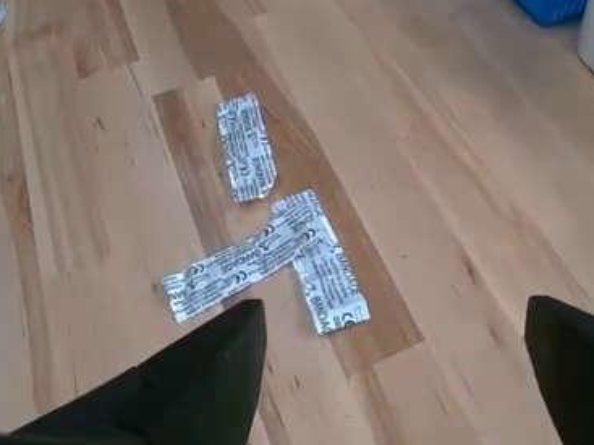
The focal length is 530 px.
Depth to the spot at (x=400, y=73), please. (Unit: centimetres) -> Approximately 35.7 cm.
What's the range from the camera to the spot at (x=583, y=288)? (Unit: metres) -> Approximately 0.261 m.
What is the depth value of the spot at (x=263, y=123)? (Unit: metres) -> Approximately 0.347 m.
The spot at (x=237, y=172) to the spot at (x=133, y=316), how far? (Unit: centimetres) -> Approximately 10.1 cm.
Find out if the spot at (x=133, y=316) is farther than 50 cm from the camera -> No.
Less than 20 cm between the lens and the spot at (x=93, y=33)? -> No.
